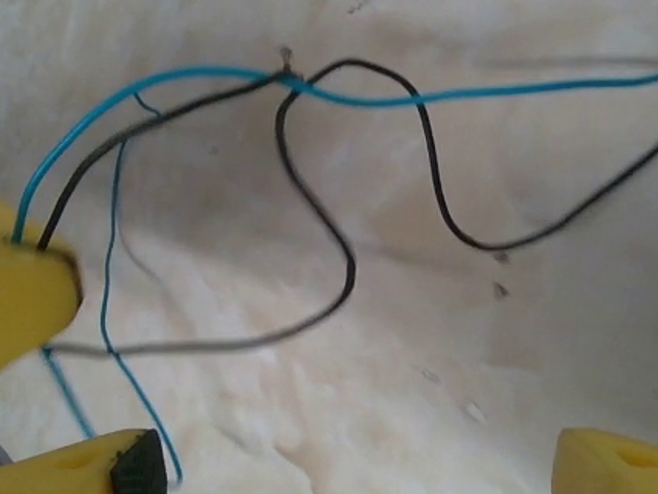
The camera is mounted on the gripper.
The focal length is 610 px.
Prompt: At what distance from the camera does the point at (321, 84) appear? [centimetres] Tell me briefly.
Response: About 21.8 cm from the camera.

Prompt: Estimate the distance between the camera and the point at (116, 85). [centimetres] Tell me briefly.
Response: Maybe 32.4 cm.

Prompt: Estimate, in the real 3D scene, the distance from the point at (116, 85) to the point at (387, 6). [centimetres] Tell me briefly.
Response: Straight line: 17.9 cm.

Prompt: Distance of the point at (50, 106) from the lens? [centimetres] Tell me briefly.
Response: Roughly 37.8 cm from the viewpoint.

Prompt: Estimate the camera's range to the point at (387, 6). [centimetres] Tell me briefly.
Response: Close to 20.4 cm.

